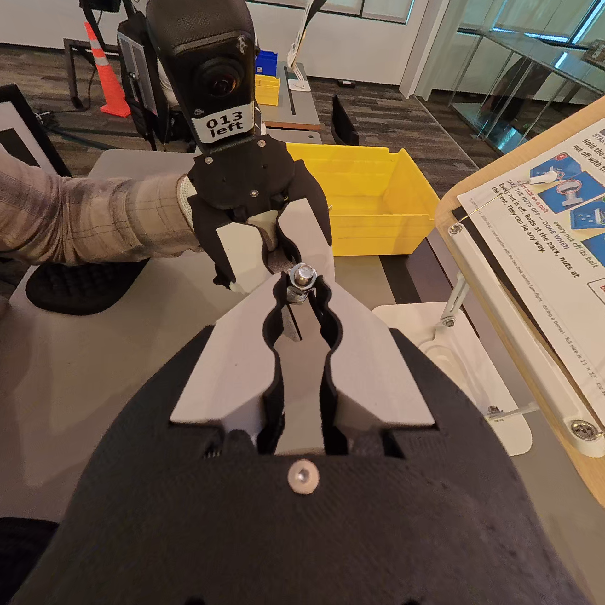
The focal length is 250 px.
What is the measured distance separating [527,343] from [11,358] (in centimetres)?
54.3

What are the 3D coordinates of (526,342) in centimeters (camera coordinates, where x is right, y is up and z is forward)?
(17.2, -3.0, 19.4)

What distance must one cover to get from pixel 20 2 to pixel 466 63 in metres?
6.158

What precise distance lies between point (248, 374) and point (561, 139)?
0.371m

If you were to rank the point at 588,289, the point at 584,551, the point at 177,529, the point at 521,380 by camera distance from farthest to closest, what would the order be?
the point at 521,380
the point at 584,551
the point at 588,289
the point at 177,529

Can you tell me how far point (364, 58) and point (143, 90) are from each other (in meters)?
4.178

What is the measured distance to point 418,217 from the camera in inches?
15.90

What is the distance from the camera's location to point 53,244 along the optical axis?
0.324 metres

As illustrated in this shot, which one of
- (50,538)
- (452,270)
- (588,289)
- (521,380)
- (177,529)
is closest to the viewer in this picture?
(177,529)

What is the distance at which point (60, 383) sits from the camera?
0.303 metres

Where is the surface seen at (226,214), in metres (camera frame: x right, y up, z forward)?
(-0.053, 0.061, 0.177)

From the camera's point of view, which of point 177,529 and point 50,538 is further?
point 50,538

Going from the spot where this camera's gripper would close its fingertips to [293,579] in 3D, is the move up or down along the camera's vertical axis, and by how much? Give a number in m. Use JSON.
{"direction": "down", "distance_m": 0.056}

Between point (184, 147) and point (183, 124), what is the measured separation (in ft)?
1.232

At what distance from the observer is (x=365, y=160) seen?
523mm

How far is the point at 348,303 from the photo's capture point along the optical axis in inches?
4.23

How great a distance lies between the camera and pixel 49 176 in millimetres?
310

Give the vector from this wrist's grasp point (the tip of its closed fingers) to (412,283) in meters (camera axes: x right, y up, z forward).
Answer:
(0.198, 0.019, 0.306)

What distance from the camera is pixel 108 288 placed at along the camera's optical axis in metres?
0.369

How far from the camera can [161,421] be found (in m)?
0.063

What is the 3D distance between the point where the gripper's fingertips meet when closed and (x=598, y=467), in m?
0.228

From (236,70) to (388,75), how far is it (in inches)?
226.09

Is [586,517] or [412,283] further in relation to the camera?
[412,283]

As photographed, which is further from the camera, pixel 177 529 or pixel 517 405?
pixel 517 405

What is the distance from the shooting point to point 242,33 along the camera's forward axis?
0.109 meters

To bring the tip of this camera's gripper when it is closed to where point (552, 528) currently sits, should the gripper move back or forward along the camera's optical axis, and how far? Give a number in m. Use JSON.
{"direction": "forward", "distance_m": 0.126}

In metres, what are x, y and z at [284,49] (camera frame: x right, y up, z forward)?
(-0.279, 3.821, 3.836)
